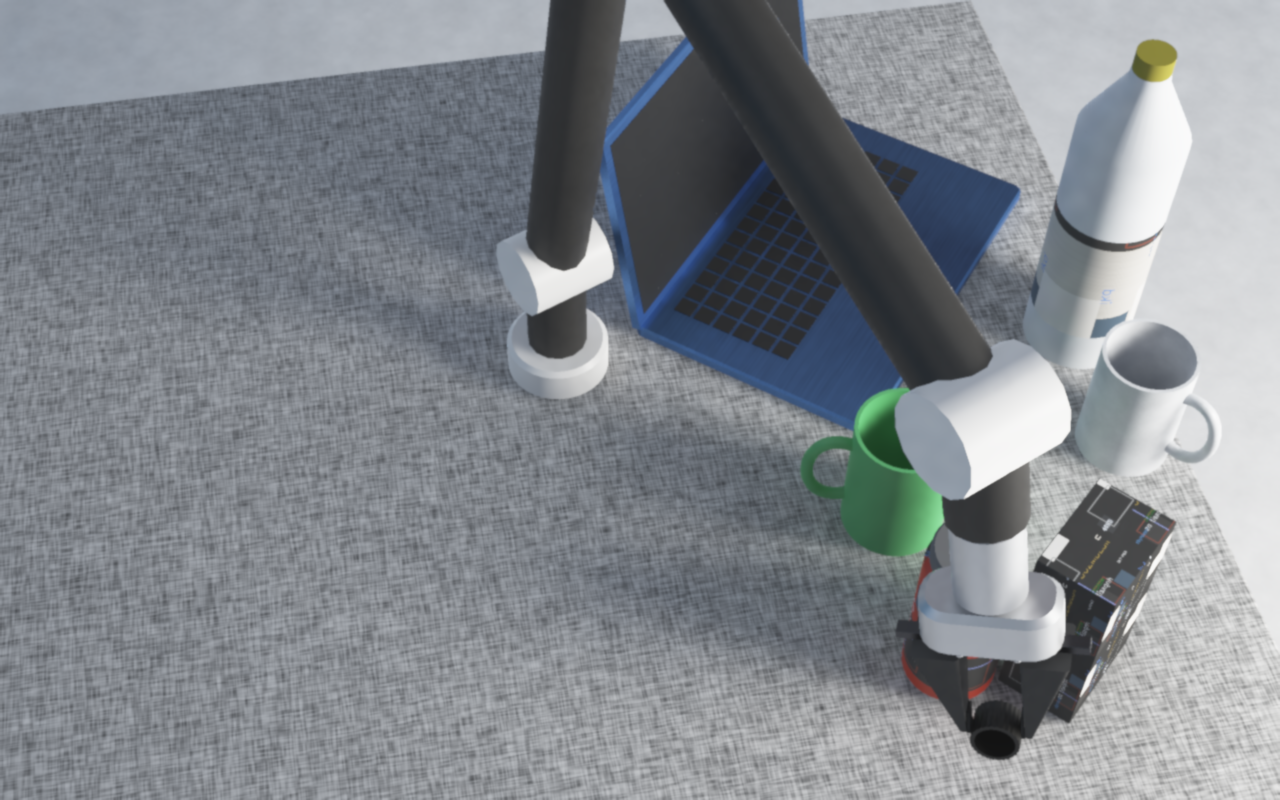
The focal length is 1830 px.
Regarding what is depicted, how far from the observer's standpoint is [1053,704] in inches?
52.89

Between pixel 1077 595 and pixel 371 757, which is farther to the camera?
pixel 371 757

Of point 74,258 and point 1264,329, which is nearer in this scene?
point 74,258

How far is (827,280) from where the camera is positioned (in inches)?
63.16

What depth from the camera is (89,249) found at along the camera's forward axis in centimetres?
163.5

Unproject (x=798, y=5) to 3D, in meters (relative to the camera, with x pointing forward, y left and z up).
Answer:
(1.659, -0.144, 0.357)

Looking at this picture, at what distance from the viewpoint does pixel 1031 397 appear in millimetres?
978

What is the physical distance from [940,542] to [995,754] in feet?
0.542

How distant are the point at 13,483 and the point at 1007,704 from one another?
2.663ft

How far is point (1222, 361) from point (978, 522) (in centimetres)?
167.2

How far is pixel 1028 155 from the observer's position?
1725mm

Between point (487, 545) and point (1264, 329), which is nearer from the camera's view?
point (487, 545)

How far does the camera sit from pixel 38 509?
145.7 centimetres

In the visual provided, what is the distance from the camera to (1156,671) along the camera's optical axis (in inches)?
54.20

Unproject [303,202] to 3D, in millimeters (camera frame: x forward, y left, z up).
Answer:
(1675, 308, 181)

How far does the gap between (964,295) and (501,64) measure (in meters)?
0.517

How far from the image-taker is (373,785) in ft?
4.299

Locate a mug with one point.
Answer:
(877, 488)
